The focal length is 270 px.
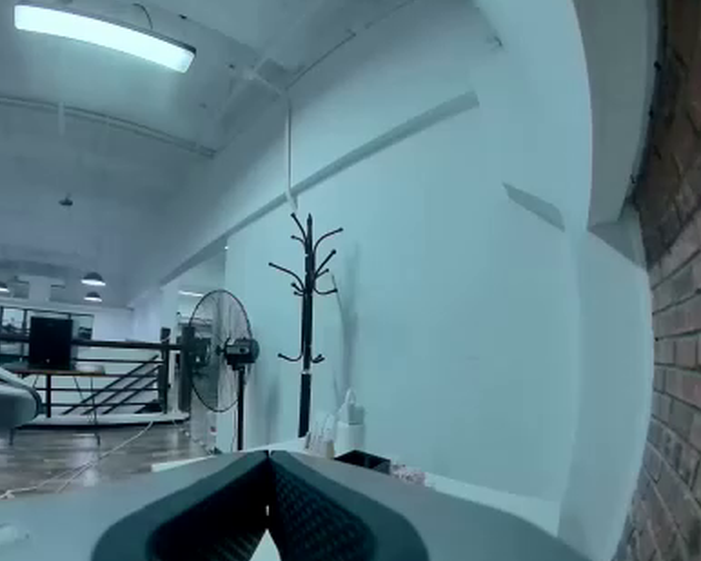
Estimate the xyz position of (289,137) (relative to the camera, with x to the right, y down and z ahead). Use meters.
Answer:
(-0.399, -1.067, 1.908)

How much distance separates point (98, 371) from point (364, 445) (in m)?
2.750

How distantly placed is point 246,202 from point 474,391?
2.077 m

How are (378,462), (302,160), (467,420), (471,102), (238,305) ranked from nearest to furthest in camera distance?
(378,462) < (467,420) < (471,102) < (302,160) < (238,305)

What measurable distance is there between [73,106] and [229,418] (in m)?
3.462

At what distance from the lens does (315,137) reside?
5.645ft

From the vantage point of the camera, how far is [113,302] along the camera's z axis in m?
3.845

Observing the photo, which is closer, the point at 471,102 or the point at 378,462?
the point at 378,462

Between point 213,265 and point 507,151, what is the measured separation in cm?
314.2

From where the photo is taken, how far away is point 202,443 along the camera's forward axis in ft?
7.128

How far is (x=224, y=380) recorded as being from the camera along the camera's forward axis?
202.7cm

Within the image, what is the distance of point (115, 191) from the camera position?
3115 mm

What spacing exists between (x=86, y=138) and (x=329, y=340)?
360.8 centimetres

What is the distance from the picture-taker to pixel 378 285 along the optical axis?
1287mm

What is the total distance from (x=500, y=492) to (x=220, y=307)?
234.1 cm

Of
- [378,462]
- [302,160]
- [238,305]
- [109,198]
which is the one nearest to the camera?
[378,462]

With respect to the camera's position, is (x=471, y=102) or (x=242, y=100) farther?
(x=242, y=100)

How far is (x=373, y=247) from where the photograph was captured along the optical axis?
1.351 meters

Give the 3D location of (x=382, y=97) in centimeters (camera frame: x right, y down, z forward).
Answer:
(21.2, -98.5, 140.9)

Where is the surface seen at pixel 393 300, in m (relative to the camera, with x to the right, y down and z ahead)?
(0.187, 0.085, 1.223)

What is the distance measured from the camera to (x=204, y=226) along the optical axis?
268.9cm

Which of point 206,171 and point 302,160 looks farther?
point 206,171

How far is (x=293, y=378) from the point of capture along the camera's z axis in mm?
1503
